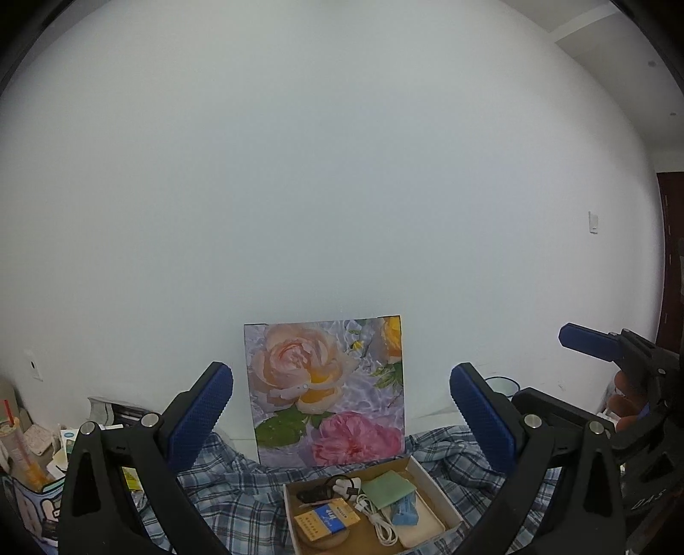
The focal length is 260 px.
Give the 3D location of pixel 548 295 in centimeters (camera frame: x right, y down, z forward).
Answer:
(65.2, 2.3, 64.2)

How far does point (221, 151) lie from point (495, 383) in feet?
2.773

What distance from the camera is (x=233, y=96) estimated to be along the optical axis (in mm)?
457

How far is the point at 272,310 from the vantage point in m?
0.510

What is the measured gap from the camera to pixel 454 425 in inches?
21.58

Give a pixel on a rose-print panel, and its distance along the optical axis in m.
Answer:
(327,389), 0.468 m

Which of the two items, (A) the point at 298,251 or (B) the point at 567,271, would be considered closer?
(A) the point at 298,251

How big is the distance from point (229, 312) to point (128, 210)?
14.05 inches

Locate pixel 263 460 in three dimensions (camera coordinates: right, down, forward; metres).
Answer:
(-0.157, 0.343, 0.425)

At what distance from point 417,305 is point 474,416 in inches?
19.47

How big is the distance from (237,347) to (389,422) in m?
0.341

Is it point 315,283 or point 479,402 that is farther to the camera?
point 315,283

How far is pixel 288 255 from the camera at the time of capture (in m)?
0.509

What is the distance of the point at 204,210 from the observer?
0.473 m

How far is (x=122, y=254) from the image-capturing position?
1.450 feet

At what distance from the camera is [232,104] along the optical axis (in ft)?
1.507

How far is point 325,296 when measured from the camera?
0.526 m

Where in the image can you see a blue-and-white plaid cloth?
[240, 491]

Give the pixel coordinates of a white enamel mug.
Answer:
(505, 387)

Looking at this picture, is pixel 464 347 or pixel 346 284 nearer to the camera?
pixel 346 284
